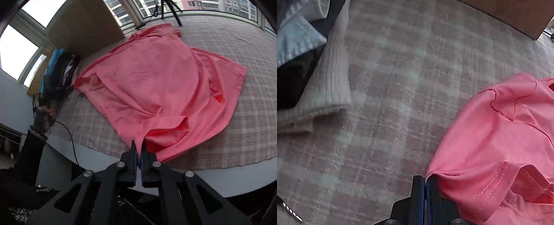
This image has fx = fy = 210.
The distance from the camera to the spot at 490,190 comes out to 5 inches.
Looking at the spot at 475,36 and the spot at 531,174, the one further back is the spot at 475,36.
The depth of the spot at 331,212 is 4 inches.
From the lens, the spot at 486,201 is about 5 inches away.
